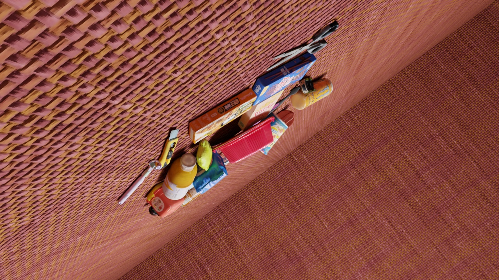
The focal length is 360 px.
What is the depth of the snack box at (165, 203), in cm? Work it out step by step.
Endpoints: (150, 190), (176, 210)
True size ≈ 9.1 cm
Size in pixels = √((176 − 150)² + (210 − 190)²) = 33 px
Distance = focal length × true size / size in pixels = 360 × 9.1 / 33 = 99.3 cm
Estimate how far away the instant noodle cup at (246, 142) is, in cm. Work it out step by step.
Endpoints: (213, 151), (274, 119)
True size ≈ 18.8 cm
Size in pixels = √((274 − 213)² + (151 − 119)²) = 69 px
Distance = focal length × true size / size in pixels = 360 × 18.8 / 69 = 98.1 cm
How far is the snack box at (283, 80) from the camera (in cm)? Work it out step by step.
Endpoints: (254, 93), (316, 58)
True size ≈ 15.7 cm
Size in pixels = √((316 − 254)² + (93 − 58)²) = 71 px
Distance = focal length × true size / size in pixels = 360 × 15.7 / 71 = 79.6 cm
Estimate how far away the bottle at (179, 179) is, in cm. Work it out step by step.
Endpoints: (191, 153), (169, 198)
True size ≈ 12.6 cm
Size in pixels = √((191 − 169)² + (198 − 153)²) = 50 px
Distance = focal length × true size / size in pixels = 360 × 12.6 / 50 = 90.7 cm
